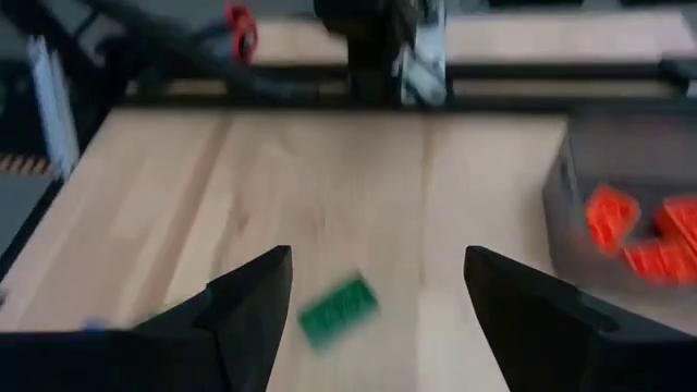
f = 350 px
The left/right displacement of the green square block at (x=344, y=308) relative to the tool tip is 1.5cm to the left.
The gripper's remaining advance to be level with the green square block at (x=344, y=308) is 13.9cm.
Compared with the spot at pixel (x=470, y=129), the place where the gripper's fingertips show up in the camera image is lower.
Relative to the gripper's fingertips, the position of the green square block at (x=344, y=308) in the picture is lower.
